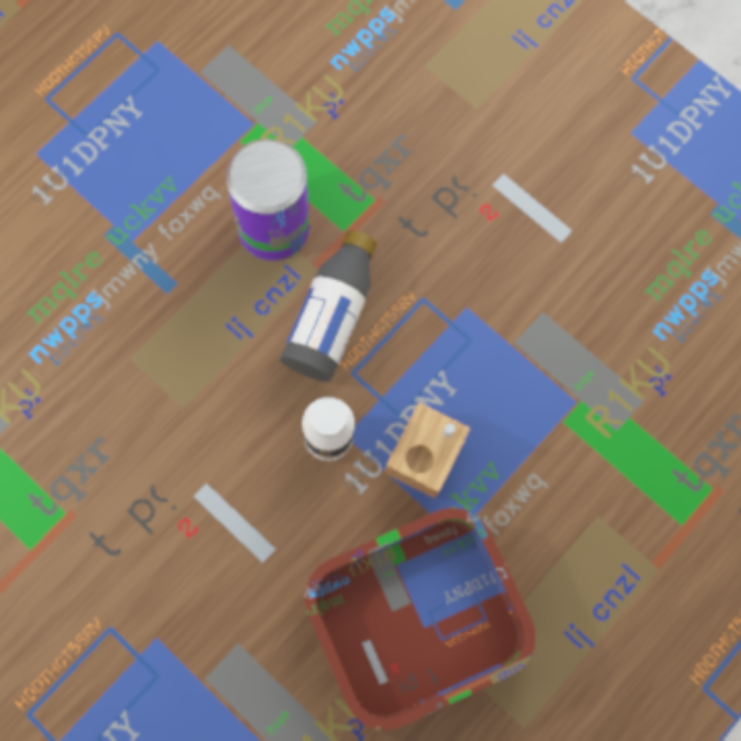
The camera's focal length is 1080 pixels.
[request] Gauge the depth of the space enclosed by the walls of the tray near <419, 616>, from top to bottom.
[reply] 1.4 in
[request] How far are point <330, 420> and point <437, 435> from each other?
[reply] 4.0 in
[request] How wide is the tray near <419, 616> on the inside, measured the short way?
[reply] 4.9 in
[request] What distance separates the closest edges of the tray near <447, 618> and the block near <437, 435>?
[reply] 0.6 in
